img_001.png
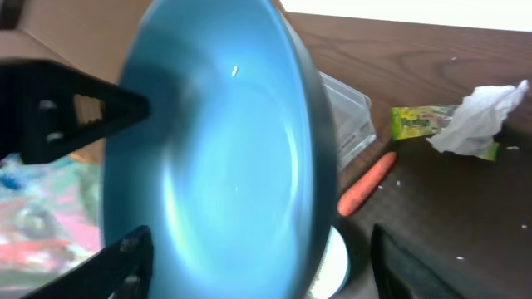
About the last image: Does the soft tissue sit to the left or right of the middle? right
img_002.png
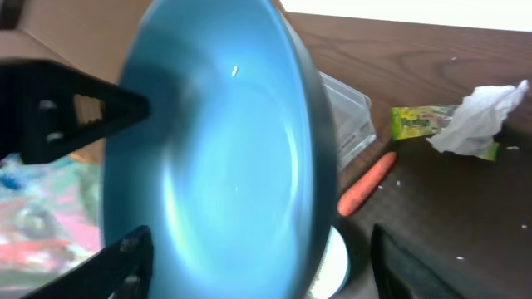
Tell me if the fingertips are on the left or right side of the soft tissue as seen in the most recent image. left
